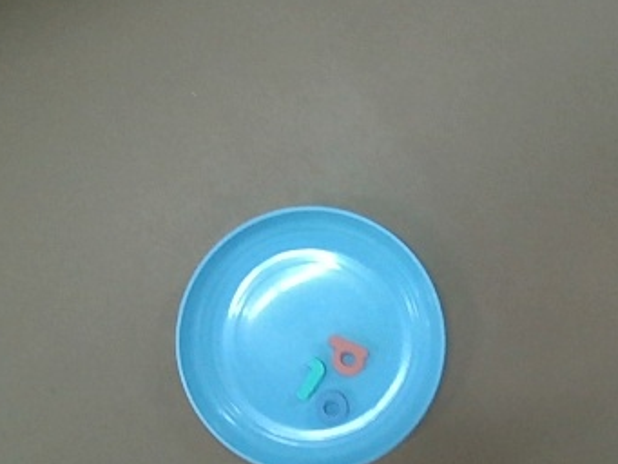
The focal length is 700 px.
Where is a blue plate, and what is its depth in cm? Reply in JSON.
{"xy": [309, 318], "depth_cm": 53.5}
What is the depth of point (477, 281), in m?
0.54
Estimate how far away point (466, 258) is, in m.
0.54
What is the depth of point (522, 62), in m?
0.55
